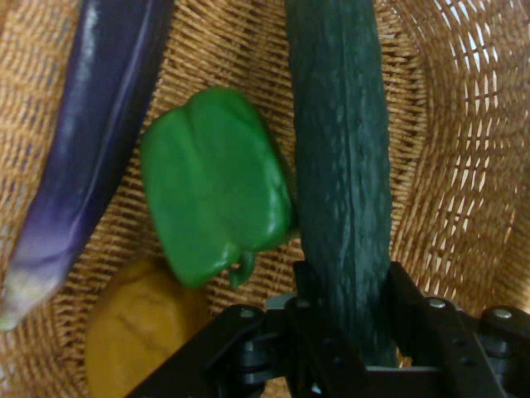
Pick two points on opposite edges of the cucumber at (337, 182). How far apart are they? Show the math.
Actual size ≈ 2.9 cm
Edge pixels: (297, 185), (388, 179)
Size in pixels = √((388 - 297)² + (185 - 179)²) = 91 px
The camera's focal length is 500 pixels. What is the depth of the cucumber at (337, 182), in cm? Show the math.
Depth = focal length · actual size / size in pixels = 500 · 2.9 / 91 = 15.9 cm
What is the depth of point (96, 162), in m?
0.248
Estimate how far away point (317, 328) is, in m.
0.120
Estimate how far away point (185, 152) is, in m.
0.217
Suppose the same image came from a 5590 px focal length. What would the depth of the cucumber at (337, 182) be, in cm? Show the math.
Depth = focal length · actual size / size in pixels = 5590 · 2.9 / 91 = 178.1 cm
